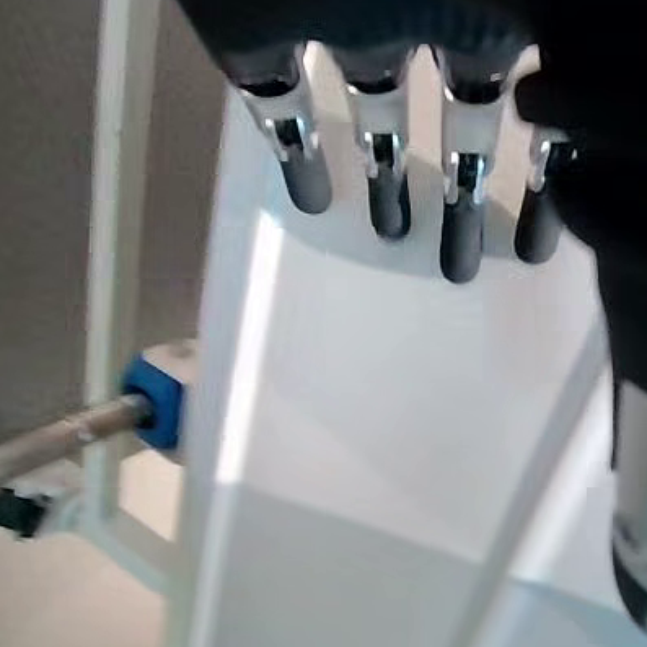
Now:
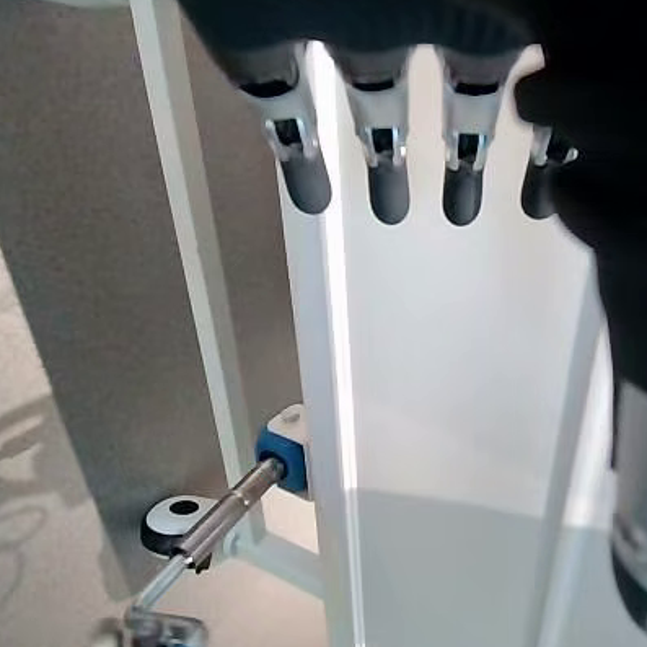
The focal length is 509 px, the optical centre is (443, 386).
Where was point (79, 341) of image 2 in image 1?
out of view
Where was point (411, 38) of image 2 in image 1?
on the gripper
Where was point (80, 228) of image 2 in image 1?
out of view
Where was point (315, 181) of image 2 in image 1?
on the gripper
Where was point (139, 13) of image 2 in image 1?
out of view
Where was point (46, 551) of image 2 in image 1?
out of view
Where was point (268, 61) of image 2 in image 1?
on the gripper
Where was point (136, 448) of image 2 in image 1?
out of view
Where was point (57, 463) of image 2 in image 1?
out of view
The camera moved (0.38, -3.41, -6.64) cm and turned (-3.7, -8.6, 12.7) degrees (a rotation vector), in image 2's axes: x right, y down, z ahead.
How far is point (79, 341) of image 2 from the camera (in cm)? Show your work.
Same point in image 1: out of view, so can't triangulate
Depth ≈ 57.7 cm
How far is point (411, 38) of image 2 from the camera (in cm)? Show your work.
Same point in image 1: it moves with the camera, so can't triangulate
Depth ≈ 7.1 cm
